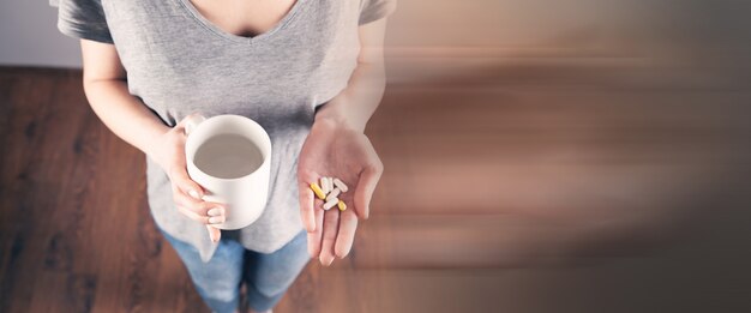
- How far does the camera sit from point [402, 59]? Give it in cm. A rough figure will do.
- 62 centimetres
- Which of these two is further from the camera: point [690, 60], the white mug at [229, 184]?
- The white mug at [229, 184]
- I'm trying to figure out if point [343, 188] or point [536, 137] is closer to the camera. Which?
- Point [536, 137]
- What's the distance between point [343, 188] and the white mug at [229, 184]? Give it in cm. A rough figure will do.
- 12 centimetres
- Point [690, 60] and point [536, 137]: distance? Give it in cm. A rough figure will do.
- 10 centimetres
